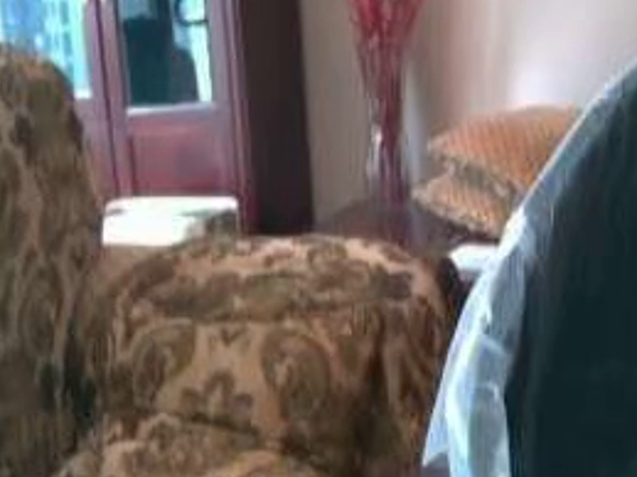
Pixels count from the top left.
**Question:** Estimate the distance that separates point (343, 392) and point (222, 436). I need it in feet. Reply in plain English.
**Answer:** Somewhere around 0.5 feet.

**Question:** Point (259, 8) — depth in feet? Reply in plain English.
**Answer:** Maybe 8.0 feet.

**Question:** what depth is point (92, 315) at
I need it in feet. Reply in plain English.
**Answer:** It's about 4.3 feet away.

**Question:** What's the camera's distance to point (495, 38) in feet? Reply in plain English.
**Answer:** Approximately 7.9 feet.

**Question:** How far does the camera sit from point (564, 35) in feet? Reply in plain English.
**Answer:** Estimated at 7.6 feet.

